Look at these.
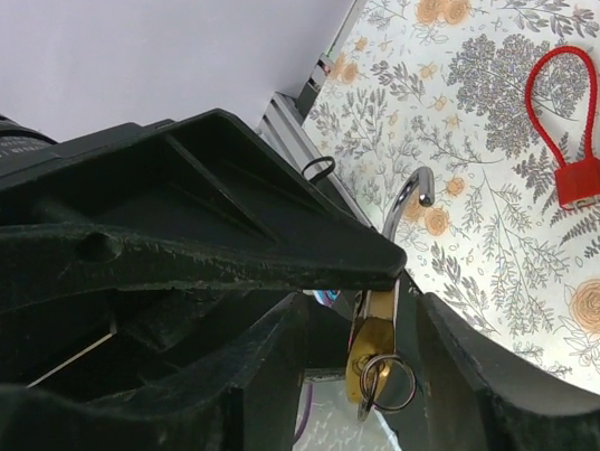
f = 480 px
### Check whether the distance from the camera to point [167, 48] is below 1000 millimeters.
Yes

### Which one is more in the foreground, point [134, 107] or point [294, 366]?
Point [294, 366]

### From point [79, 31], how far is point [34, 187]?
601 millimeters

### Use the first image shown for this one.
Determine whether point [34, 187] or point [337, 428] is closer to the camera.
Point [34, 187]

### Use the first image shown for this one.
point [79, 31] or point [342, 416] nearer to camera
Point [342, 416]

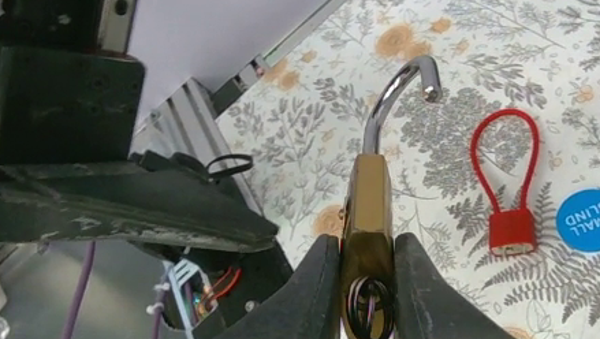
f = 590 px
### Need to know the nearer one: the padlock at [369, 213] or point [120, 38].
The padlock at [369, 213]

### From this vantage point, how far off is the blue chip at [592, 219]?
416 millimeters

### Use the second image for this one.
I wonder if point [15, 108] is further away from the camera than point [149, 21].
No

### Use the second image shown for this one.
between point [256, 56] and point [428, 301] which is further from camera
Point [256, 56]

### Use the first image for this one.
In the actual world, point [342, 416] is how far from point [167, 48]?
530 millimeters

